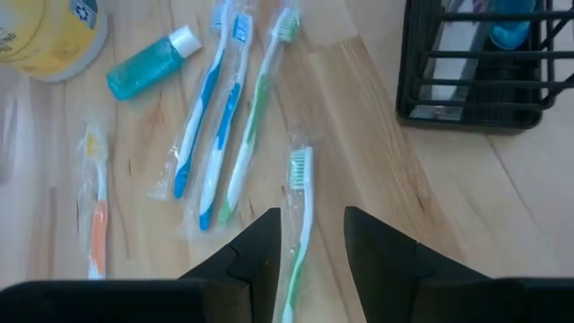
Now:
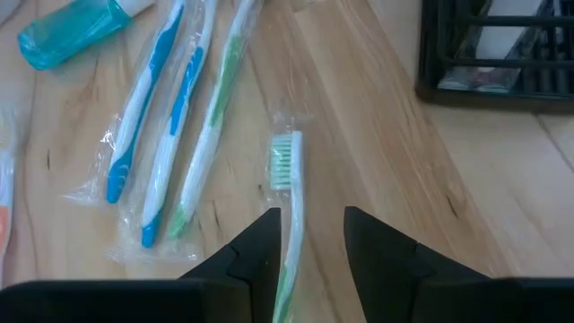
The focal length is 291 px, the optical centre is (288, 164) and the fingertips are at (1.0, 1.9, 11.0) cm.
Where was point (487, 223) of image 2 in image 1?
[445, 215]
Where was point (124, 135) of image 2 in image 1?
[184, 150]
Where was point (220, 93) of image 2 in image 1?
[253, 119]
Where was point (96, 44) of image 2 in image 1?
[159, 80]
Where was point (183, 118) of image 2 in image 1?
[227, 138]
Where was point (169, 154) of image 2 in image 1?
[217, 164]
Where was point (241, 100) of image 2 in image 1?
[269, 123]
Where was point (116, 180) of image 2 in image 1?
[180, 182]
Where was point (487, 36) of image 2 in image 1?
[436, 88]
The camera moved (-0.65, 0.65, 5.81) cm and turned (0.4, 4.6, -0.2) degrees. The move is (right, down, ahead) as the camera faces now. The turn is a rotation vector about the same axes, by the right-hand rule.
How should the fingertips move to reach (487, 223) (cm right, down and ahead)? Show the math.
Match in image 1: (445, 215)
Lens distortion: small
Without the rotation = (445, 215) rotated by (-0.4, -4.6, 0.2) degrees = (416, 216)
Disparity in x = 416 − 487 = -71 px
Pixels from centre = 416 − 288 = 128 px
Depth = (focal length × move right − pixels from centre × move ahead) / disparity = (291 × (-0.65) − 128 × 5.81) / (-71) = (-189.15 − 743.68) / (-71) = -932.83 / (-71) = 13.1 cm
Right of the camera = (x − centre x) × depth / focal length = (487 − 288) × 13.1 / 291 = 9.0 cm
Down from the camera = (y − centre y) × depth / focal length = (223 − 164) × 13.1 / 291 = 2.7 cm
From the fingertips = (right, down, depth) − fingertips = (9.0, 2.7, 13.1) − (1.0, 1.9, 11.0) = (8.0, 0.8, 2.1) cm
Would the fingertips close on that exact spot? no
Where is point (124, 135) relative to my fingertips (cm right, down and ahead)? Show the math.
Match in image 1: (184, 150)
Lens distortion: small
Without the rotation = (184, 150) rotated by (-0.4, -4.6, 0.2) degrees = (157, 151)
Disparity in x = 157 − 124 = 33 px
Pixels from centre = 157 − 288 = -131 px
Depth = (focal length × move right − pixels from centre × move ahead) / disparity = (291 × (-0.65) − (-131) × 5.81) / 33 = (-189.15 − (-761.11)) / 33 = 571.96 / 33 = 17.3 cm
Right of the camera ≈ -9.9 cm
Down from the camera ≈ -1.7 cm
From the fingertips = (right, down, depth) − fingertips = (-9.9, -1.7, 17.3) − (1.0, 1.9, 11.0) = (-10.9, -3.6, 6.3) cm
Would the fingertips close on that exact spot? no
